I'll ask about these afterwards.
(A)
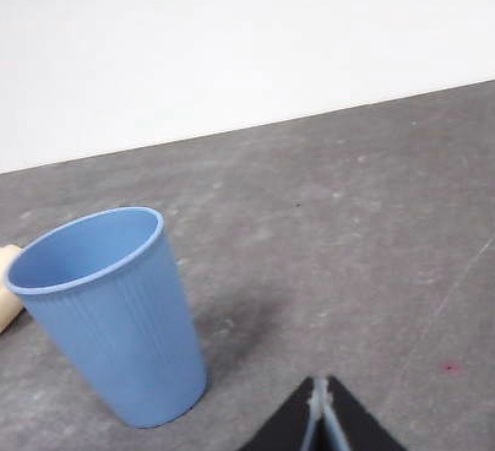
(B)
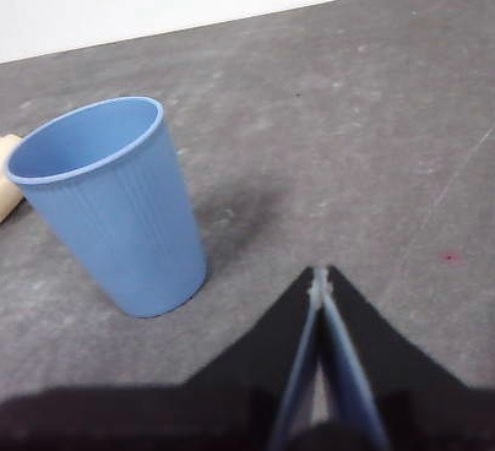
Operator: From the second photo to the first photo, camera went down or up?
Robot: up
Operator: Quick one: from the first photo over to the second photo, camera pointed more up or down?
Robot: down
